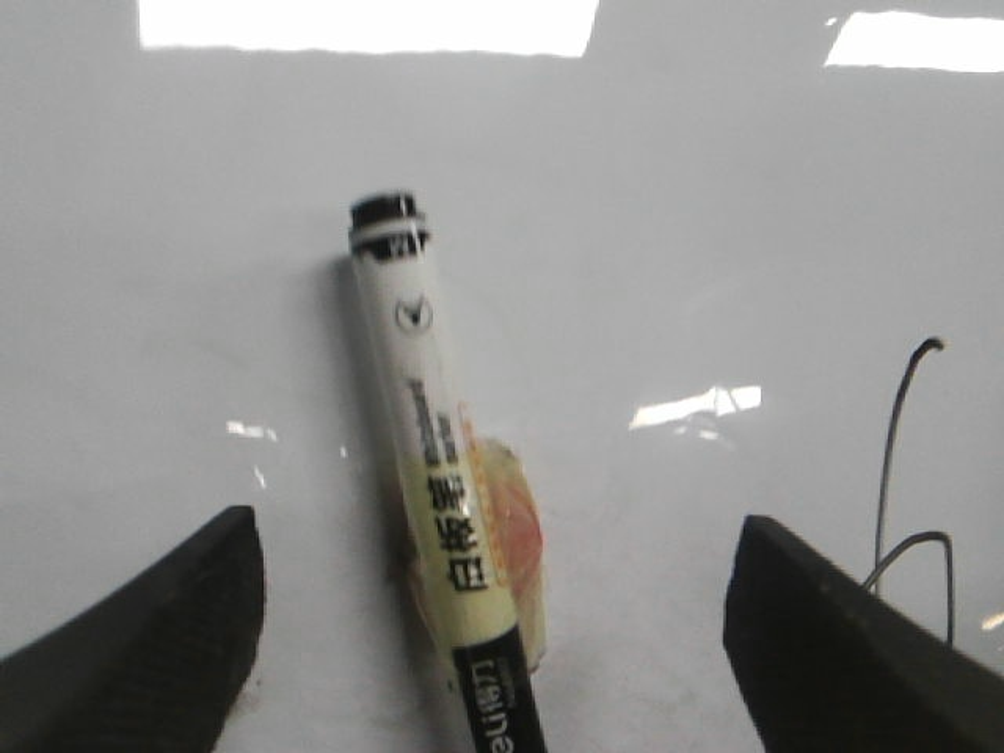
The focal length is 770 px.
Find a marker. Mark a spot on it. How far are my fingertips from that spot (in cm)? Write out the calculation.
Where the fingertips would meet: at (500, 565), depth ≈ 11.6 cm
Marker: at (461, 563), depth ≈ 13.9 cm
Forward = object depth - fingertip depth = 13.9 - 11.6 = 2.3 cm
Right of the fingertips ≈ -0.7 cm
Down from the fingertips ≈ 0.6 cm
Distance = √(forward² + right² + down²) = √(2.3² + (-0.7)² + 0.6²) = 2.5 cm
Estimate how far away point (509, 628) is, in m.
0.142
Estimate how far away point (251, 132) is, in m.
0.154
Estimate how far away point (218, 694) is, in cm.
9.6
